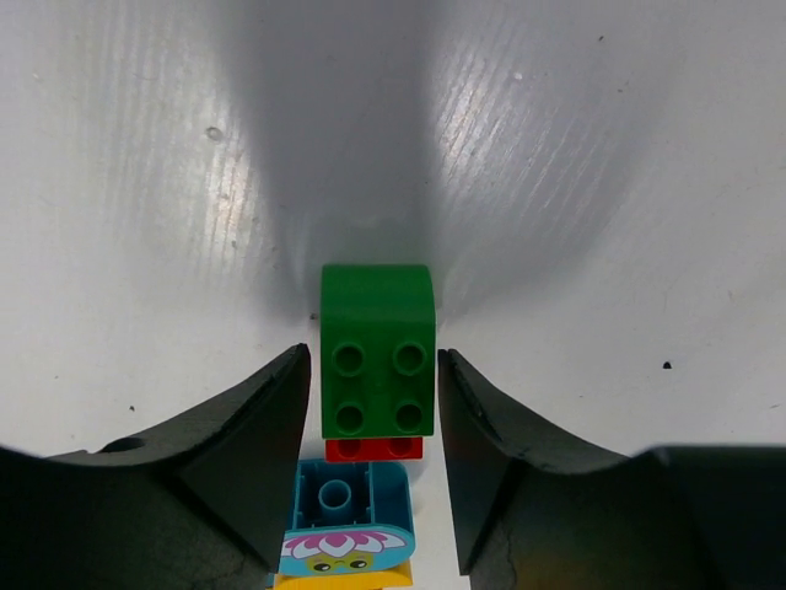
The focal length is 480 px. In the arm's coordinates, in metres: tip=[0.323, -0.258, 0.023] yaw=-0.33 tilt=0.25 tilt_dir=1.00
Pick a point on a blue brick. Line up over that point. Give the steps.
Blue brick: pixel (344, 498)
Where the gripper would land: (372, 355)
Error right in the picture ≈ -0.013 m
Error up in the picture ≈ -0.079 m
Picture right, in the arm's axes = (cos(yaw), sin(yaw)) = (cos(-0.33), sin(-0.33)) = (0.946, -0.324)
Picture up, in the arm's axes = (-sin(yaw), cos(yaw)) = (0.324, 0.946)
Move = error right * picture right + error up * picture up = -0.013 * (0.946, -0.324) + (-0.079) * (0.324, 0.946) = (-0.038, -0.071) m
Target = tip + move = (0.323, -0.258) + (-0.038, -0.071) = (0.285, -0.329) m
Distance to move = sqrt((-0.038)^2 + (-0.071)^2) = 0.081 m
Already lined up (within 0.02 m)? 0.081 >= 0.02, so no
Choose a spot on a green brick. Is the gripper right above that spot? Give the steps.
Green brick: pixel (377, 350)
Where the gripper would land: (372, 355)
Error right in the picture ≈ 0.002 m
Error up in the picture ≈ 0.016 m
Picture right, in the arm's axes = (cos(yaw), sin(yaw)) = (cos(-0.33), sin(-0.33)) = (0.946, -0.324)
Picture up, in the arm's axes = (-sin(yaw), cos(yaw)) = (0.324, 0.946)
Move = error right * picture right + error up * picture up = 0.002 * (0.946, -0.324) + 0.016 * (0.324, 0.946) = (0.007, 0.014) m
Target = tip + move = (0.323, -0.258) + (0.007, 0.014) = (0.330, -0.244) m
Distance to move = sqrt(0.007^2 + 0.014^2) = 0.016 m
Lined up (within 0.02 m)? 0.016 < 0.02, so yes
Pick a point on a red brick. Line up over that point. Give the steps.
Red brick: pixel (375, 448)
Where the gripper would land: (372, 355)
Error right in the picture ≈ 0.000 m
Error up in the picture ≈ -0.021 m
Picture right, in the arm's axes = (cos(yaw), sin(yaw)) = (cos(-0.33), sin(-0.33)) = (0.946, -0.324)
Picture up, in the arm's axes = (-sin(yaw), cos(yaw)) = (0.324, 0.946)
Move = error right * picture right + error up * picture up = 0.000 * (0.946, -0.324) + (-0.021) * (0.324, 0.946) = (-0.007, -0.020) m
Target = tip + move = (0.323, -0.258) + (-0.007, -0.020) = (0.316, -0.278) m
Distance to move = sqrt((-0.007)^2 + (-0.020)^2) = 0.021 m
Already lined up (within 0.02 m)? 0.021 >= 0.02, so no
